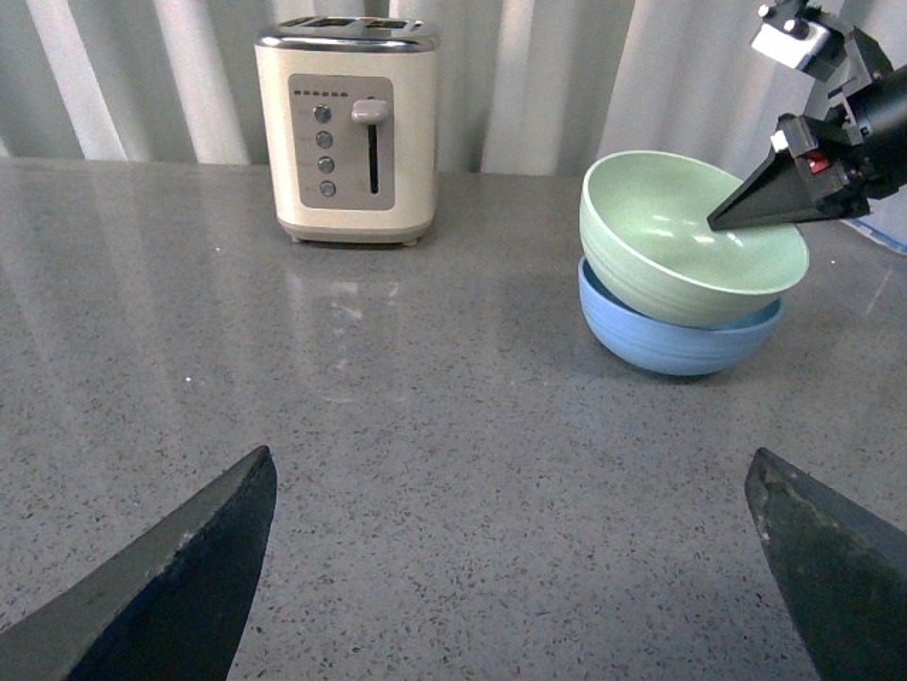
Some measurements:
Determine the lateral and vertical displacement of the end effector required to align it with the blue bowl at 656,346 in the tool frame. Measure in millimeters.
116 mm right; 102 mm down

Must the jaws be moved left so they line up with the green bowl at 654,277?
Nope

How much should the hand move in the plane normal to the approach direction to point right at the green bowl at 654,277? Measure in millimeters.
102 mm right; 52 mm down

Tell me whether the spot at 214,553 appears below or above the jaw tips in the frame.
Below

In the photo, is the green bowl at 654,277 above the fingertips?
Yep

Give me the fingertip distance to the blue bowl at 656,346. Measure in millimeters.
Around 271 mm

